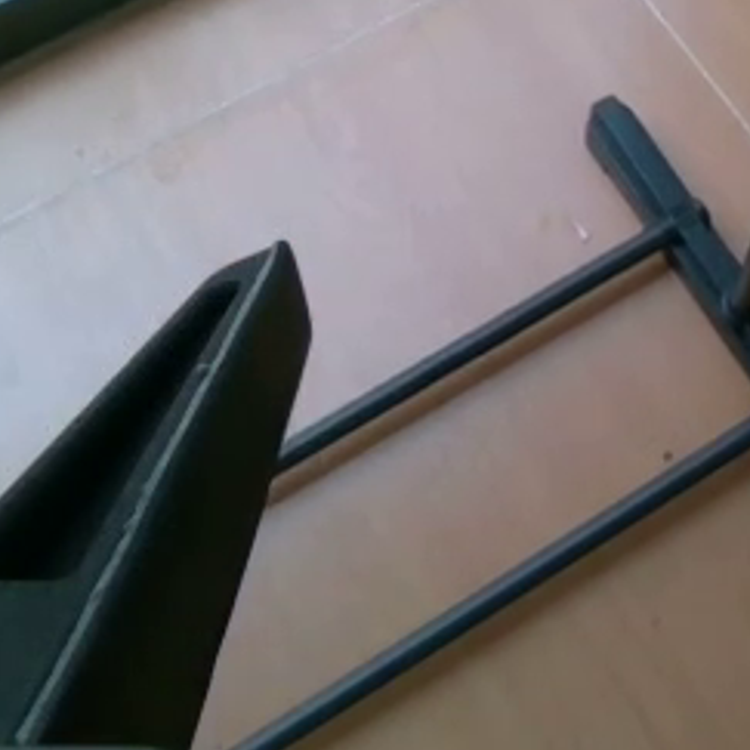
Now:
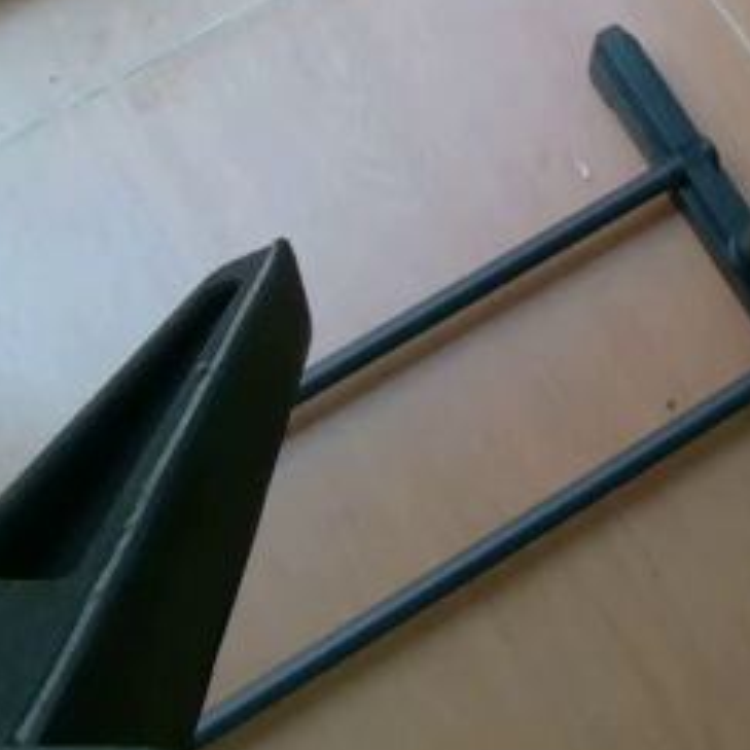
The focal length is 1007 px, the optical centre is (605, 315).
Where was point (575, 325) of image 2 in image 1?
[574, 380]
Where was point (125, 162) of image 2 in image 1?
[144, 230]
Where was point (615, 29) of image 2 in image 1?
[610, 100]
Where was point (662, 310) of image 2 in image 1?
[657, 364]
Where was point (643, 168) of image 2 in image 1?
[638, 228]
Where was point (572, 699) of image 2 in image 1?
[573, 746]
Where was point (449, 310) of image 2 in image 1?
[452, 366]
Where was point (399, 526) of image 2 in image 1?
[404, 576]
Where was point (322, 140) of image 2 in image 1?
[332, 207]
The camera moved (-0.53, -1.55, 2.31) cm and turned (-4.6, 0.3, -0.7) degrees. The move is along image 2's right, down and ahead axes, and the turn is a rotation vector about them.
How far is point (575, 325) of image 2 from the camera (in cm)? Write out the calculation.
Same point in image 1: (574, 380)
Lens distortion: small
Corrected for the turn = (574, 380) rotated by (4.6, -0.3, 0.7) degrees = (568, 299)
Parallax in y = 299 - 325 = -26 px
Pixels from centre = 299 - 315 = -16 px
Depth = (focal length * move down - pixels from centre * move ahead) / parallax = (1007 * (-1.55) - (-16) * 2.31) / (-26) = (-1560.85 - (-36.96)) / (-26) = -1523.89 / (-26) = 58.6 cm
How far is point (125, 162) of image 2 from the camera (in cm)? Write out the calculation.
Same point in image 1: (144, 230)
Lens distortion: small
Corrected for the turn = (144, 230) rotated by (4.6, -0.3, 0.7) degrees = (134, 142)
Parallax in y = 142 - 162 = -20 px
Pixels from centre = 142 - 315 = -173 px
Depth = (focal length * move down - pixels from centre * move ahead) / parallax = (1007 * (-1.55) - (-173) * 2.31) / (-20) = (-1560.85 - (-399.63)) / (-20) = -1161.22 / (-20) = 58.1 cm
